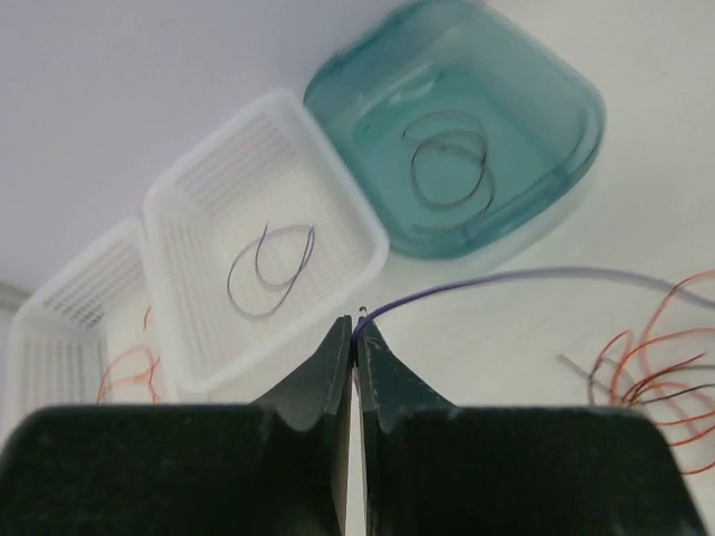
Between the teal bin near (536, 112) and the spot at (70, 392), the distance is 72.6cm.
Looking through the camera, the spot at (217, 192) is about 65.3cm away.
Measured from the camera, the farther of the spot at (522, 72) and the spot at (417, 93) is the spot at (417, 93).
